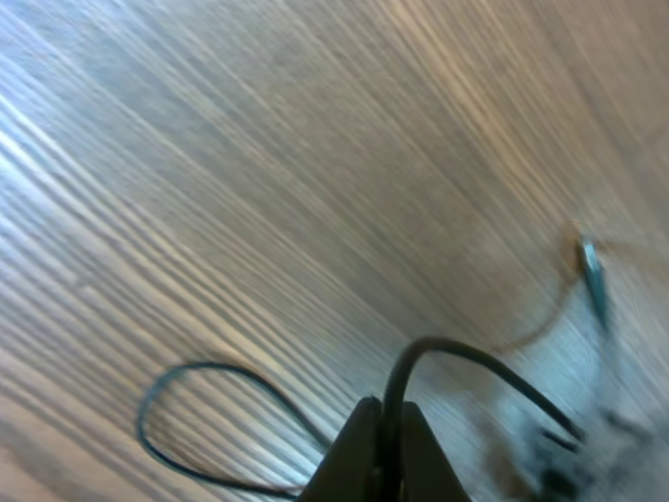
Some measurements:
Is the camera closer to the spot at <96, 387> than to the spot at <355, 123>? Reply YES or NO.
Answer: NO.
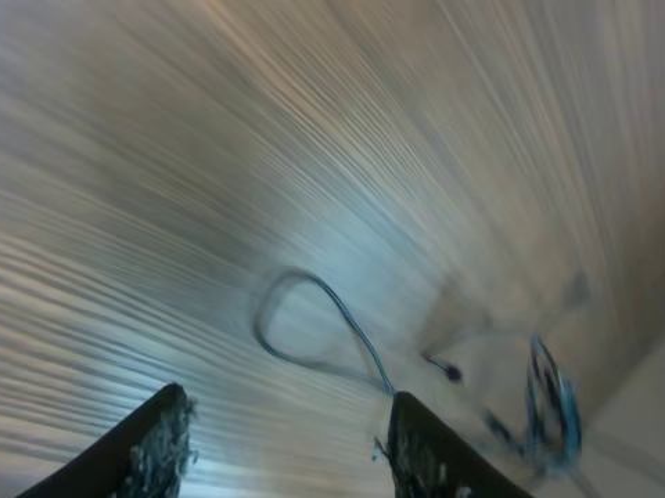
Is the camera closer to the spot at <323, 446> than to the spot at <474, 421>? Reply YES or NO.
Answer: YES.
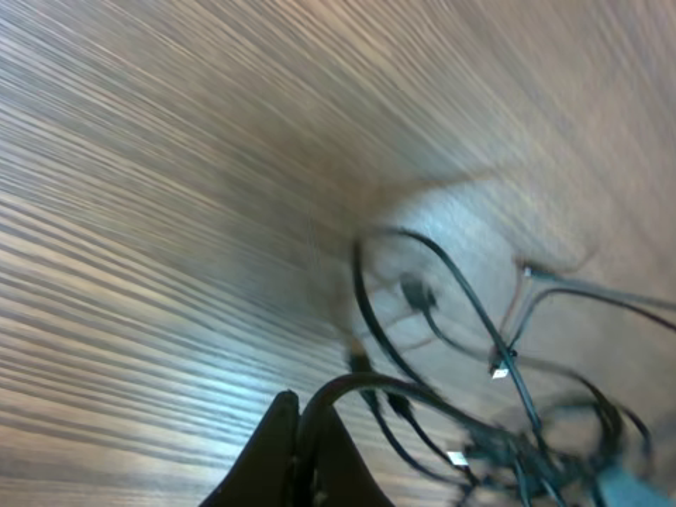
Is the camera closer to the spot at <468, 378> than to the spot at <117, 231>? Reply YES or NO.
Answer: NO.
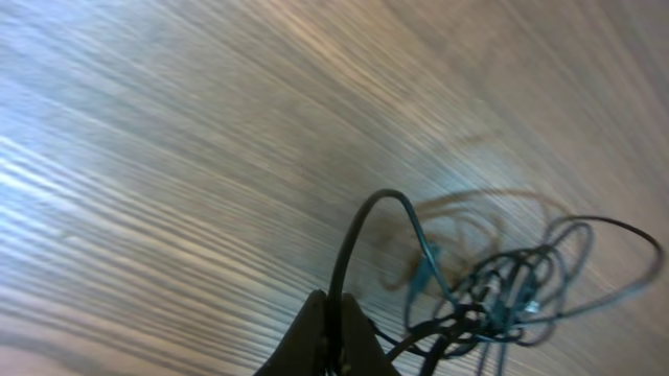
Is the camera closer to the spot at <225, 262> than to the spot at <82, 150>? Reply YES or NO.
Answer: NO.
